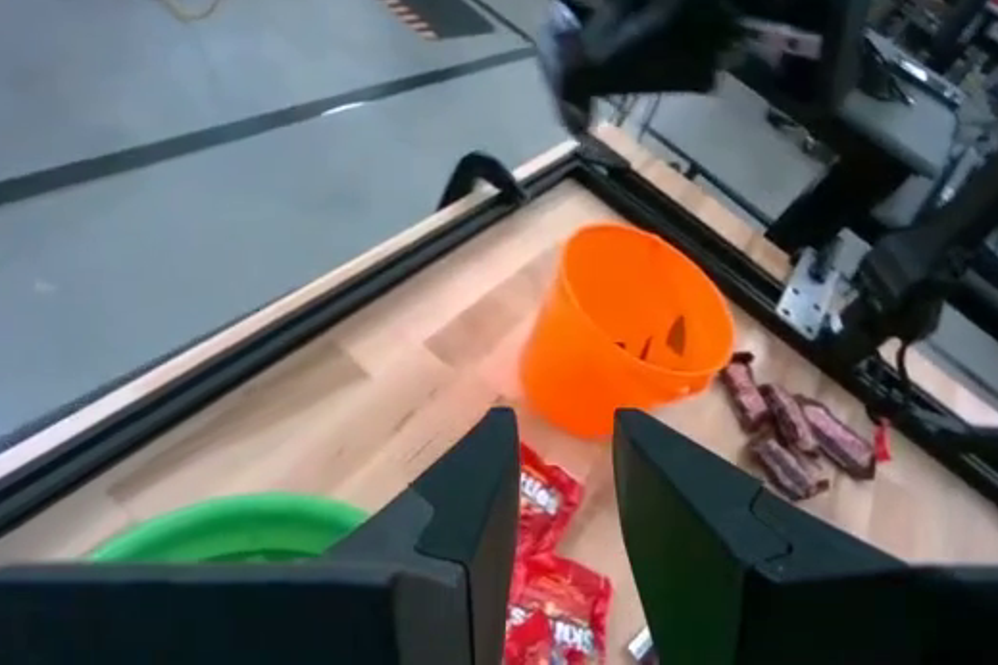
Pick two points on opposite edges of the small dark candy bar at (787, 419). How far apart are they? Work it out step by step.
Actual span ≈ 6.8 cm
Edges: (771, 386), (805, 453)
Span in pixels = √((805 - 771)² + (453 - 386)²) = 75 px
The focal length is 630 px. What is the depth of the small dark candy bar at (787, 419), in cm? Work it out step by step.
Depth = focal length × actual span / span in pixels = 630 × 6.8 / 75 = 57.1 cm
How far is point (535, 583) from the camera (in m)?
0.392
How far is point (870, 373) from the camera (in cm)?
69.0
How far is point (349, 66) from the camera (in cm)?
234.1
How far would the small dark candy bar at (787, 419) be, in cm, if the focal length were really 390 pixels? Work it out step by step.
Depth = focal length × actual span / span in pixels = 390 × 6.8 / 75 = 35.4 cm
